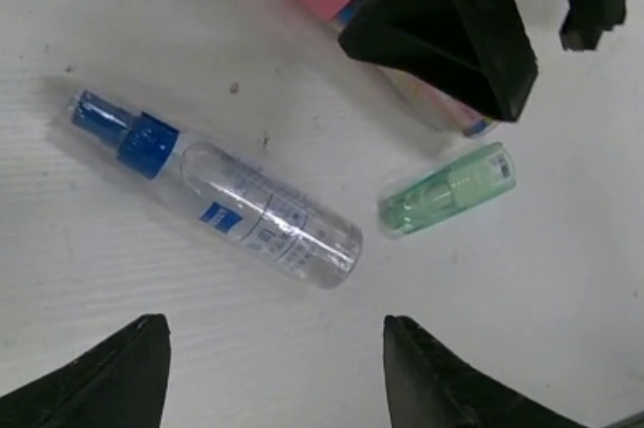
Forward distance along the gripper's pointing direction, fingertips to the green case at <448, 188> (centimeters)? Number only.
15.2
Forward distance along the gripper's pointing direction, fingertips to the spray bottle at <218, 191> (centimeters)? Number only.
9.8
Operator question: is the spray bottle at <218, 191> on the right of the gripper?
No.
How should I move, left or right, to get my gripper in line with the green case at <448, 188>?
right
